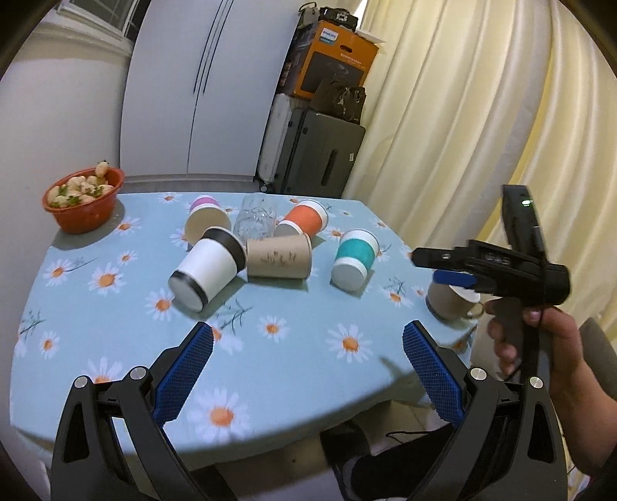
Q: Need depth of the grey mug at (451, 301) from the camera.
A: 35.4 cm.
Q: What is the distance between the teal-banded cup at (354, 259) and the orange-banded cup at (304, 219), measured point to point?
A: 11.5 cm.
Q: From the camera, how far is the orange-banded cup at (304, 219)?
A: 40.9 cm.
Q: The white cabinet at (204, 84) is less than 60 cm from camera, true?
A: No.
Q: Quick check: how far is the pink-banded cup at (204, 219) from the table at (292, 385)?
A: 25.9 cm.
